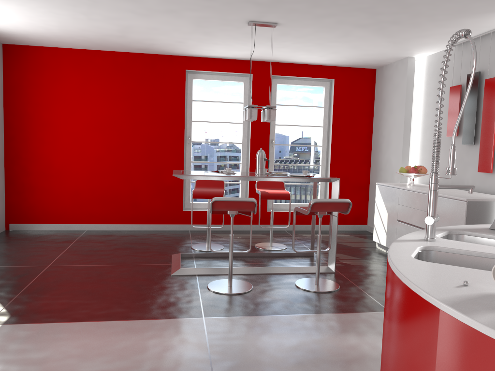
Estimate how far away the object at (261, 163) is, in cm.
465.1
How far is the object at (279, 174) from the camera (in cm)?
468.4
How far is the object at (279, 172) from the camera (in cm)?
498.1
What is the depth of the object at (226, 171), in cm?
487.3
